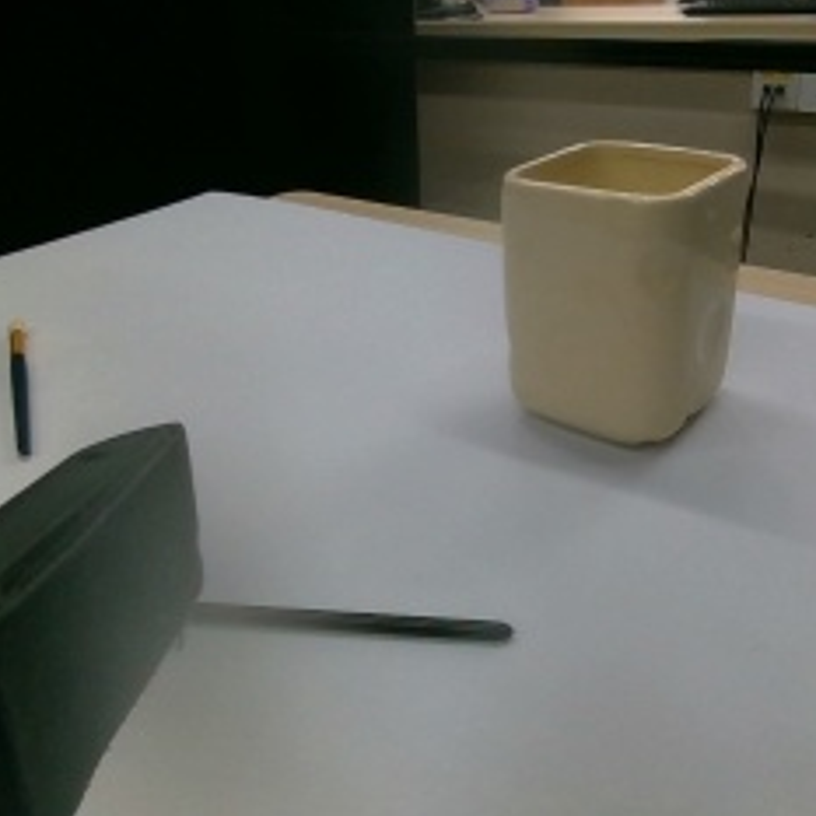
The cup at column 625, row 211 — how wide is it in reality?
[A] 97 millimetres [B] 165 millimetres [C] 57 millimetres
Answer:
[A] 97 millimetres
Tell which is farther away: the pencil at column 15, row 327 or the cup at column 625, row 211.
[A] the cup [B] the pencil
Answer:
[B] the pencil
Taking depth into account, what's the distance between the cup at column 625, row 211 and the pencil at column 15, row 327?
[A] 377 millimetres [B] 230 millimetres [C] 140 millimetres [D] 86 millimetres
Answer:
[A] 377 millimetres
